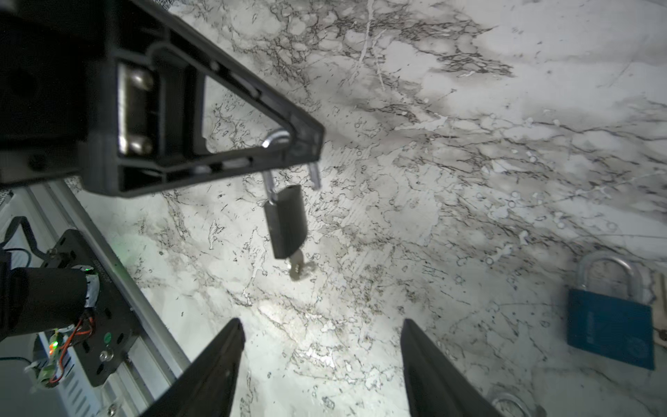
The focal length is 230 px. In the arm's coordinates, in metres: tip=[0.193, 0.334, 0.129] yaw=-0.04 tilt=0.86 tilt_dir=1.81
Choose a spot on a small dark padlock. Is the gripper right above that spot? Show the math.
Small dark padlock: pixel (287, 223)
Going straight down, the gripper lands at: (362, 310)
Offset right in the image ≈ -0.018 m
Offset up in the image ≈ 0.044 m
Image right, in the arm's axes = (cos(yaw), sin(yaw)) = (cos(-0.04), sin(-0.04)) = (0.999, -0.040)
Image up, in the arm's axes = (-sin(yaw), cos(yaw)) = (0.040, 0.999)
Move = offset right × image right + offset up × image up = -0.018 × (0.999, -0.040) + 0.044 × (0.040, 0.999) = (-0.016, 0.045) m
New position = tip + move = (0.193, 0.334) + (-0.016, 0.045) = (0.177, 0.379) m
Distance to move = √((-0.016)² + 0.045²) = 0.048 m
Lined up (within 0.02 m)? 0.048 ≥ 0.02, so no
